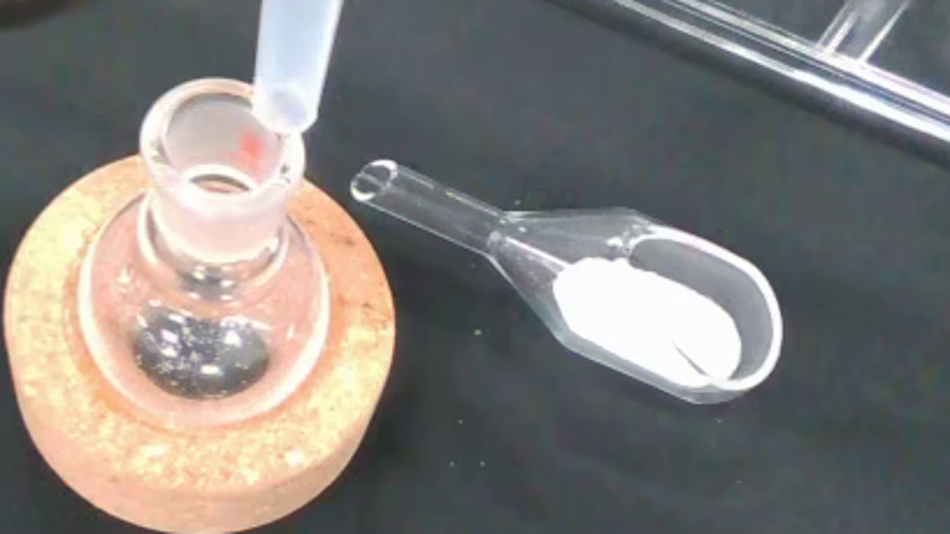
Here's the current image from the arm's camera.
### Please work out how wide the bulb is.
About 4.5 centimetres

